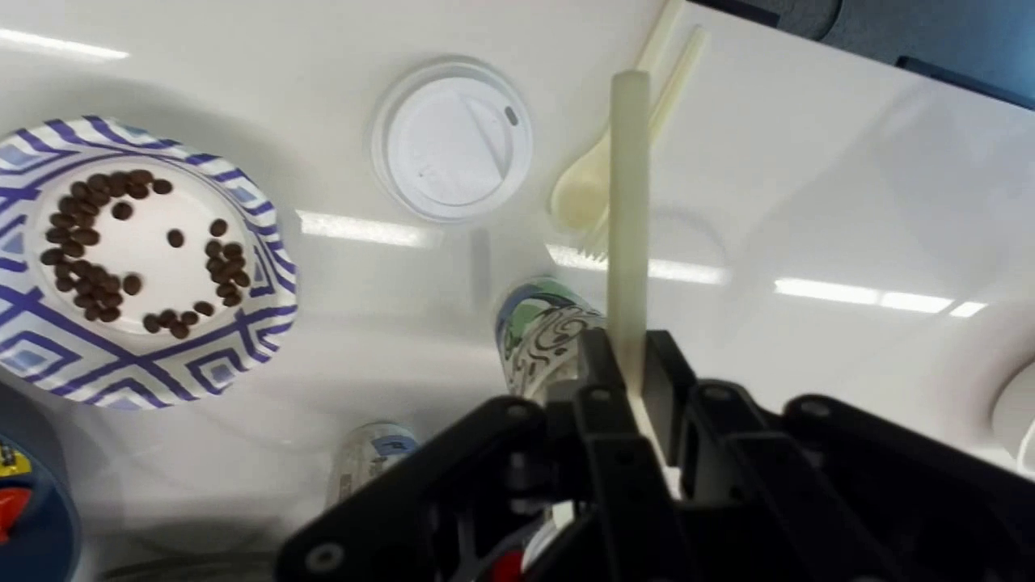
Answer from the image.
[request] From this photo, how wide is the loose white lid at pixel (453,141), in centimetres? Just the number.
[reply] 8.9
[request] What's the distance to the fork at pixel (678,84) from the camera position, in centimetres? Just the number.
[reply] 35.5
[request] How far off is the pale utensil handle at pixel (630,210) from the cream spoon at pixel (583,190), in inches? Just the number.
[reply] 8.1
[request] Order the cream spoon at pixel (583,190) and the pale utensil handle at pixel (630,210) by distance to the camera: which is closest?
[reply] pale utensil handle
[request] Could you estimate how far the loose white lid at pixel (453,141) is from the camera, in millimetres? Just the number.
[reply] 317
